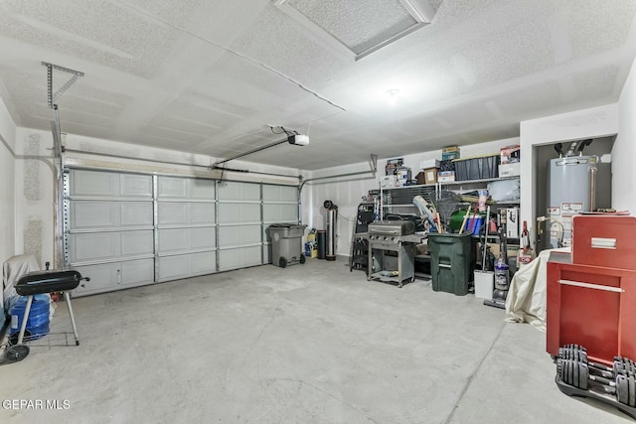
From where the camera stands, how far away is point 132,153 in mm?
4805

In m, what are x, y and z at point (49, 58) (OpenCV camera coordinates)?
(-2.15, -1.23, 2.13)

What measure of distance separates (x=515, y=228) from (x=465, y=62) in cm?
302

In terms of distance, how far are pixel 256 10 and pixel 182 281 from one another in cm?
496

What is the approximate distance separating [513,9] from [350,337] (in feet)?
9.61

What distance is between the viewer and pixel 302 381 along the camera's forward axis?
6.72 ft

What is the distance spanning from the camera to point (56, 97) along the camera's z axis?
2.69 m

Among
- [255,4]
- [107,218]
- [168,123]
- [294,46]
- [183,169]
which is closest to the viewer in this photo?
[255,4]

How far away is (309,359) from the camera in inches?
92.6

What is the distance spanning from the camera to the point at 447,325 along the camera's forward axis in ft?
10.00

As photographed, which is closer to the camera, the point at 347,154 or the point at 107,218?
the point at 107,218

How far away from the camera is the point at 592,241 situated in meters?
2.14

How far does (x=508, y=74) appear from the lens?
96.5 inches

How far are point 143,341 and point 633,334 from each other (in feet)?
13.8

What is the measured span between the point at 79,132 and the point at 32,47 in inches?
104

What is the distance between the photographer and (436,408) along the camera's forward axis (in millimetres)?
1755

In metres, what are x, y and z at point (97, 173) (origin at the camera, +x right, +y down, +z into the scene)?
(-3.71, -0.65, 4.49)

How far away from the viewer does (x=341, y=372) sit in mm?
2160

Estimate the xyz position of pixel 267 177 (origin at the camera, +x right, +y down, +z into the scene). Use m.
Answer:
(-1.30, -0.90, 6.88)

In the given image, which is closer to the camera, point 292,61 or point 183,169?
point 292,61

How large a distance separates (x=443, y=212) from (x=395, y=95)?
2.77 meters

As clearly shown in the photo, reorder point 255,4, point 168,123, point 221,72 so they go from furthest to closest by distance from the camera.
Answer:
point 168,123, point 221,72, point 255,4

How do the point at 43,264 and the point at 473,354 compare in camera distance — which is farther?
the point at 43,264
